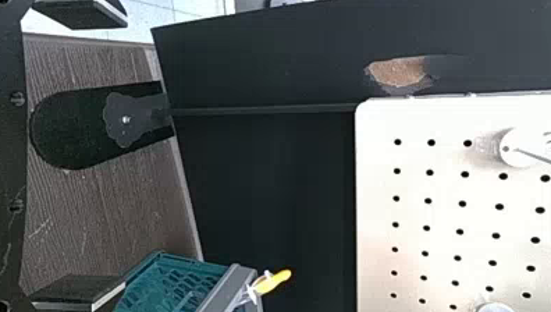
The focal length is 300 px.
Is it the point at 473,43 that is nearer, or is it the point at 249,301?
the point at 473,43

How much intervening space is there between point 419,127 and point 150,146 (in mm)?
329

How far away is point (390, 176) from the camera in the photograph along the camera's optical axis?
293mm

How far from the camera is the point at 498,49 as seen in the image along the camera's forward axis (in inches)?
9.97

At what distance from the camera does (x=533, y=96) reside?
23.3 cm

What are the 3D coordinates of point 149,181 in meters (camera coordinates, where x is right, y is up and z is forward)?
(-0.169, -0.035, 0.407)

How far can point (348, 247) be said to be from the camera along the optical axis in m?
0.38

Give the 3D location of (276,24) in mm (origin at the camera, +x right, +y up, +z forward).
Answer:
(1, 142, 322)

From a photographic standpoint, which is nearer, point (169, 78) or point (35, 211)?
point (35, 211)

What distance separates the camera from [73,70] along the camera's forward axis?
12.22 inches

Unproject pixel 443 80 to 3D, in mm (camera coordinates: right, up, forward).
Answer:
(157, 71, 277)

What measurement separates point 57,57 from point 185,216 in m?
0.27

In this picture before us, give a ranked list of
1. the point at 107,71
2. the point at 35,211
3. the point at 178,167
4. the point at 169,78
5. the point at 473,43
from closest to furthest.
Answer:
the point at 473,43, the point at 35,211, the point at 107,71, the point at 169,78, the point at 178,167

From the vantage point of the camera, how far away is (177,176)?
0.46 meters

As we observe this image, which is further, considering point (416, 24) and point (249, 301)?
point (249, 301)

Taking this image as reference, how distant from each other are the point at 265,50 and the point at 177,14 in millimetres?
1399

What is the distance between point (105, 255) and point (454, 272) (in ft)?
1.23

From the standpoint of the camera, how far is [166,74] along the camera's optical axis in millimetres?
405

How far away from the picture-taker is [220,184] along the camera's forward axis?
0.44 m

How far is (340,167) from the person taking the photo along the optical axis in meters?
0.35

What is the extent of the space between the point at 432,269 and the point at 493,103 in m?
0.17

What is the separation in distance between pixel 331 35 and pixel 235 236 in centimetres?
31.2

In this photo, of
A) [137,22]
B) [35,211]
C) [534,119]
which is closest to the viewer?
[534,119]
